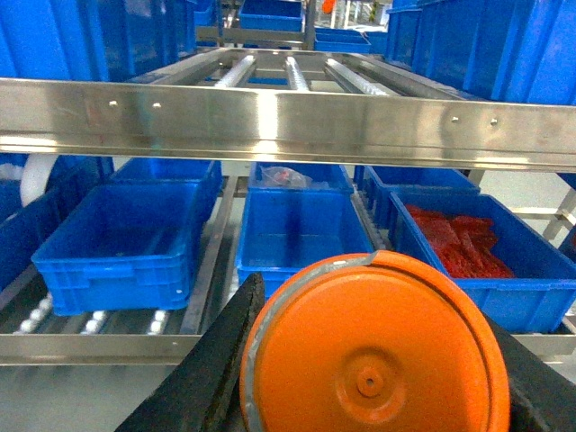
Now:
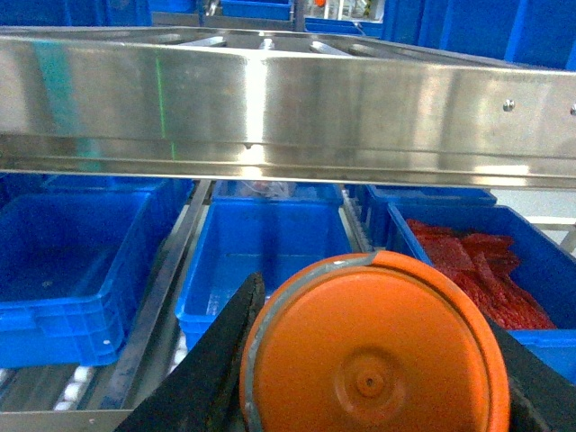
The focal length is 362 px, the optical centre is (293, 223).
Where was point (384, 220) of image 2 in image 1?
[388, 205]
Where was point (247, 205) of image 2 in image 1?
[275, 193]
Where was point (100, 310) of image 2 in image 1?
[178, 265]
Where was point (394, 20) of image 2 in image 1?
[395, 42]
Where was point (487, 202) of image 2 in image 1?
[473, 192]
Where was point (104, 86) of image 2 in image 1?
[231, 111]
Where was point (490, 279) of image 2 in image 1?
[471, 251]
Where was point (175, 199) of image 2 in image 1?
[212, 190]
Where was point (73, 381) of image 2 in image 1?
[154, 320]
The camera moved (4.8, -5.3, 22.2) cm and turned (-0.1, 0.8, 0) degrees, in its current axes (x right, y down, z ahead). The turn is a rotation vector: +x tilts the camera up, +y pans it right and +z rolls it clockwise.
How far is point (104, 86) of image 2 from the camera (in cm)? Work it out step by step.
Same point in image 1: (231, 111)
Lens distortion: small
With the camera's turn undone = (231, 111) rotated by (0.1, -0.8, 0) degrees = (226, 110)
Parallax in x = 226 - 104 = 122 px
Pixels from centre = 226 - 293 = -67 px
Depth = (focal length · move right - pixels from centre · move ahead) / parallax = (362 · 4.8 - (-67) · 22.2) / 122 = (1737.6 - (-1487.4)) / 122 = 3225 / 122 = 26.4 cm
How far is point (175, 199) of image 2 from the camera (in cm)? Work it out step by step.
Same point in image 1: (212, 190)
Lens distortion: small
With the camera's turn undone = (212, 190) rotated by (0.1, -0.8, 0) degrees = (207, 189)
Parallax in x = 207 - 175 = 32 px
Pixels from centre = 207 - 293 = -86 px
Depth = (focal length · move right - pixels from centre · move ahead) / parallax = (362 · 4.8 - (-86) · 22.2) / 32 = (1737.6 - (-1909.2)) / 32 = 3646.8 / 32 = 114.0 cm
